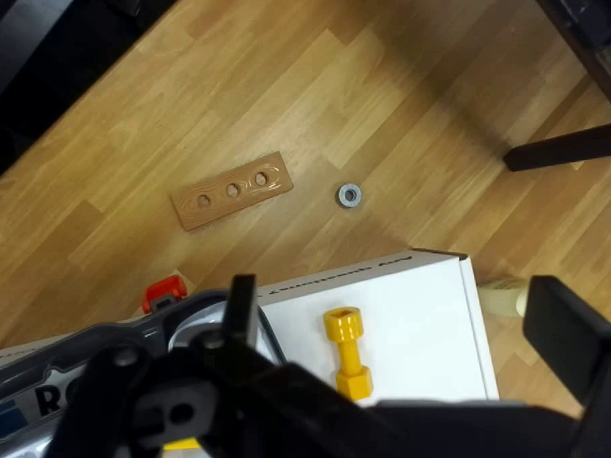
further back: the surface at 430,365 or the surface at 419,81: the surface at 419,81
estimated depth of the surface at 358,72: 0.51 m
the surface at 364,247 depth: 0.51 m
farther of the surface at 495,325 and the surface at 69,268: the surface at 495,325
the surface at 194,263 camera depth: 0.48 m
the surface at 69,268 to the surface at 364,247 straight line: 0.28 m
